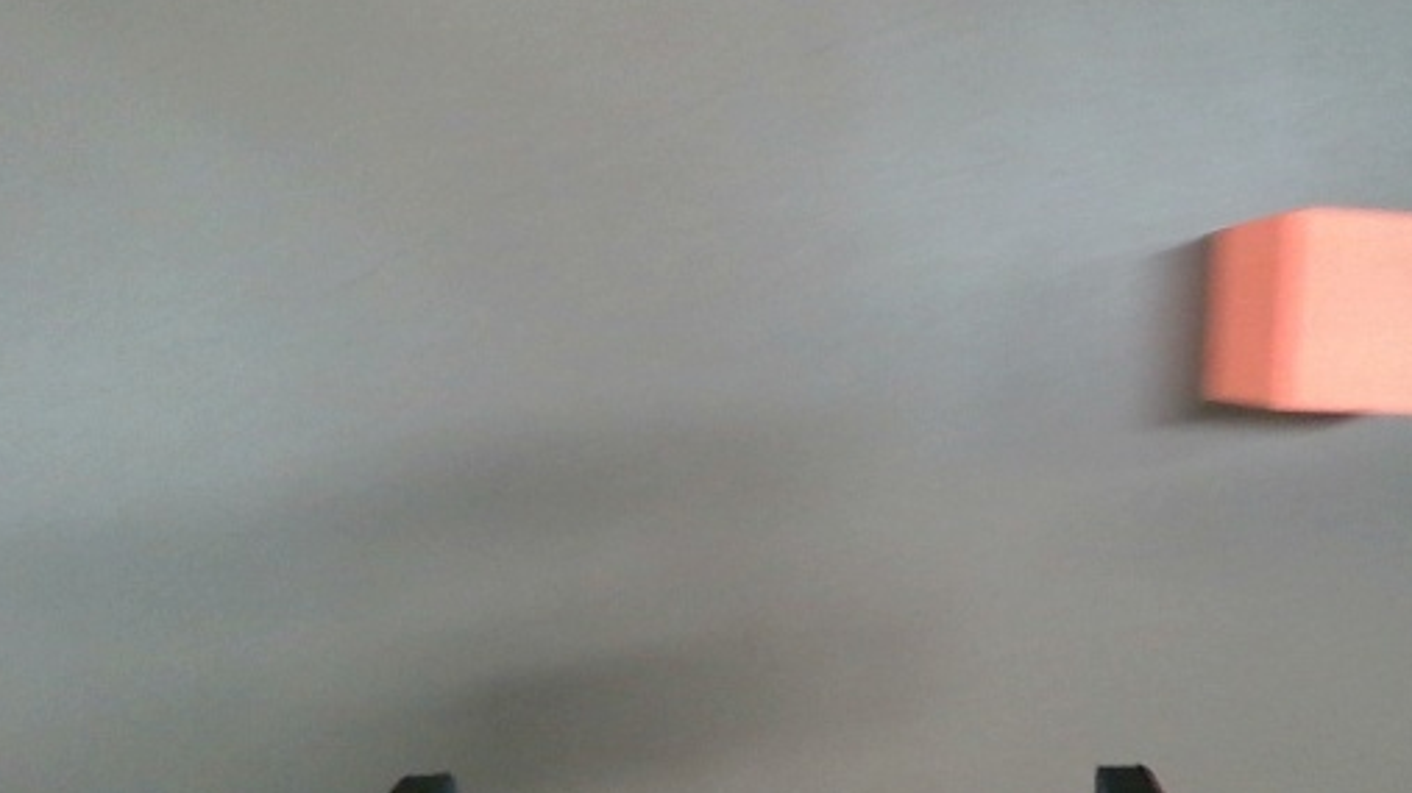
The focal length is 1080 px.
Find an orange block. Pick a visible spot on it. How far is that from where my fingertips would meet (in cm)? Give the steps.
Where the fingertips would meet: pixel (782, 783), depth: about 16.4 cm
Orange block: pixel (1346, 315), depth: about 31.8 cm
Ahead = object depth - fingertip depth = 31.8 - 16.4 = 15.4 cm
Right of the fingertips: about 15.7 cm
Down from the fingertips: about -8.2 cm
Distance = sqrt(ahead^2 + right^2 + down^2) = sqrt(15.4^2 + 15.7^2 + (-8.2)^2) = 23.5 cm
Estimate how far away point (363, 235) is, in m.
0.360
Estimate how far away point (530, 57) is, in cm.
36.0
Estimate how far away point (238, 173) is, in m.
0.357
